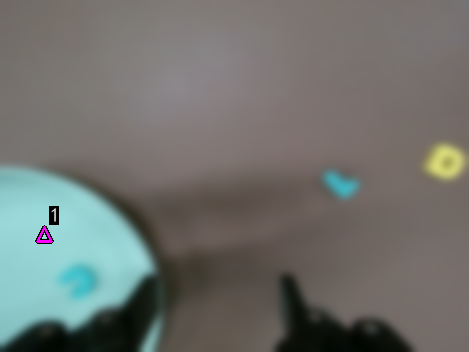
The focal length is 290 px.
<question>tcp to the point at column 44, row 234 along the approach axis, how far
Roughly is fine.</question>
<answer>2 inches</answer>
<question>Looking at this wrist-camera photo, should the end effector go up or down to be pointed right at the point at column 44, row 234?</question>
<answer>up</answer>
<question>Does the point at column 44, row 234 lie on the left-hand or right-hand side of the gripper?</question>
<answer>left</answer>
